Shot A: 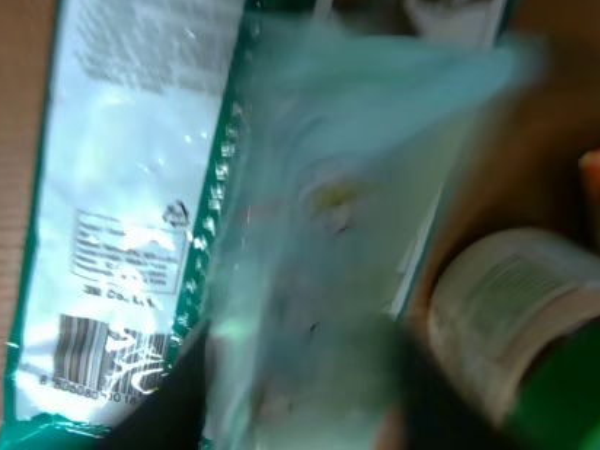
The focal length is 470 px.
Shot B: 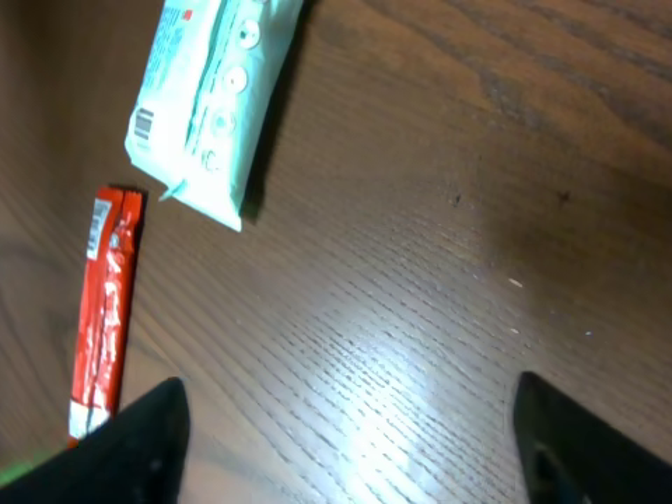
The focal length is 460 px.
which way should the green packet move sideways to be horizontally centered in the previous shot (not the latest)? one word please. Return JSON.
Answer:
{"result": "right"}
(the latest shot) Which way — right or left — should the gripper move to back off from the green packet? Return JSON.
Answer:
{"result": "right"}
